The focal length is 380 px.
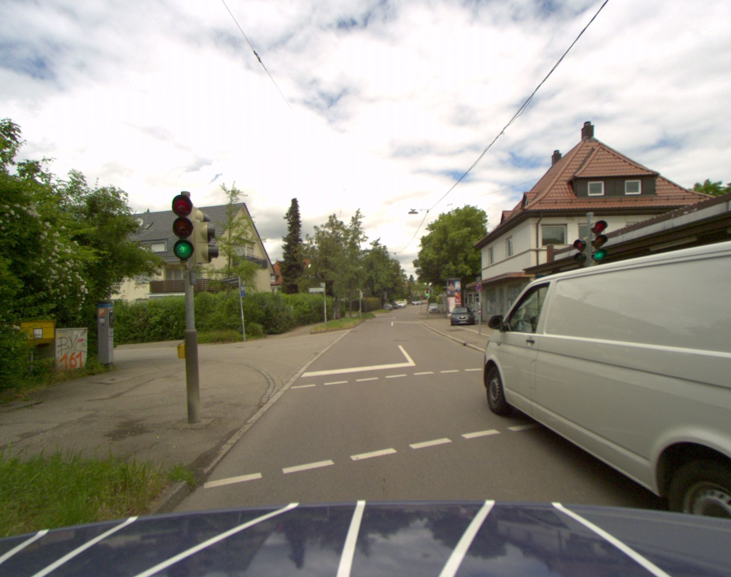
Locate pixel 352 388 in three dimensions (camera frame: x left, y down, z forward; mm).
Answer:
(286, 2252, 8357)

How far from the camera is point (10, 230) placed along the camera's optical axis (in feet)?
21.1

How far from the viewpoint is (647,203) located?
2147 centimetres

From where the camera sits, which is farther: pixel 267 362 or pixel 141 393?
pixel 267 362

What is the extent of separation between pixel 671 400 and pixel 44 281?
29.9ft

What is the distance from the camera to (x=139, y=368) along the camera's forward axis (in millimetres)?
12065

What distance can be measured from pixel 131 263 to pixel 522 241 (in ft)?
66.5

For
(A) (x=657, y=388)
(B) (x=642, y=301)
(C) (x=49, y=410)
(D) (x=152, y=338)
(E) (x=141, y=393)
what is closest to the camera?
(A) (x=657, y=388)

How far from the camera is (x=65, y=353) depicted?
8.67 metres

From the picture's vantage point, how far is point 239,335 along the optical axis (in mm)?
21062

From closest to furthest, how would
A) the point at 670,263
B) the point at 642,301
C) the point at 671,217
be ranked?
1. the point at 642,301
2. the point at 670,263
3. the point at 671,217

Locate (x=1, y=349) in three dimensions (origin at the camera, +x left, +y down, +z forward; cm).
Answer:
(605, 102, 621)

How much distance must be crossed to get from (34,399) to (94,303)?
4.57m

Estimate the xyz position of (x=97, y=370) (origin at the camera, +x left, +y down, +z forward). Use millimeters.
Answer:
(6673, 2071, 9309)

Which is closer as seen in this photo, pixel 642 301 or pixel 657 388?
pixel 657 388

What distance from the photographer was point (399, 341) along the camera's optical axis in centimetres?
1968

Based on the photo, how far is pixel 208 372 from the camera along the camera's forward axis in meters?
10.4

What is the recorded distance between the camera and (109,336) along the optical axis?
997 centimetres

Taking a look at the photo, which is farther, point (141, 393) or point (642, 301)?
point (141, 393)

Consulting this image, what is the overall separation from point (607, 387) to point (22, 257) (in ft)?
29.2

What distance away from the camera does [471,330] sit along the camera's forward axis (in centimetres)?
2772

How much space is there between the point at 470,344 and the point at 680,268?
8.46 metres

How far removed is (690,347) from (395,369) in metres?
8.90
